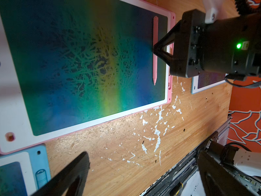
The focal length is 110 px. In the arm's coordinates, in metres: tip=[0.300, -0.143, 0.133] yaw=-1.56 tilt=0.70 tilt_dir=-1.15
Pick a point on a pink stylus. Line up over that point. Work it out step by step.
Pink stylus: at (155, 65)
Going straight down, the gripper lands at: (101, 116)
Error right in the picture ~ 0.116 m
Error up in the picture ~ 0.078 m
Picture right, in the arm's axes = (cos(yaw), sin(yaw)) = (cos(-1.56), sin(-1.56)) = (0.011, -1.000)
Picture up, in the arm's axes = (-sin(yaw), cos(yaw)) = (1.000, 0.011)
Move = error right * picture right + error up * picture up = 0.116 * (0.011, -1.000) + 0.078 * (1.000, 0.011) = (0.079, -0.115) m
Goal = tip + move = (0.300, -0.143) + (0.079, -0.115) = (0.379, -0.258) m
Length of the move = sqrt(0.079**2 + (-0.115)**2) = 0.140 m
Lined up before the move (within 0.02 m)? 0.140 >= 0.02, so no
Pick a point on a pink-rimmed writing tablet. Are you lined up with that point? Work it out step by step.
Pink-rimmed writing tablet: at (70, 68)
Going straight down, the gripper lands at: (101, 116)
Error right in the picture ~ -0.035 m
Error up in the picture ~ 0.072 m
Picture right, in the arm's axes = (cos(yaw), sin(yaw)) = (cos(-1.56), sin(-1.56)) = (0.011, -1.000)
Picture up, in the arm's axes = (-sin(yaw), cos(yaw)) = (1.000, 0.011)
Move = error right * picture right + error up * picture up = -0.035 * (0.011, -1.000) + 0.072 * (1.000, 0.011) = (0.072, 0.036) m
Goal = tip + move = (0.300, -0.143) + (0.072, 0.036) = (0.372, -0.107) m
Length of the move = sqrt(0.072**2 + 0.036**2) = 0.080 m
Lined up (within 0.02 m)? 0.080 >= 0.02, so no
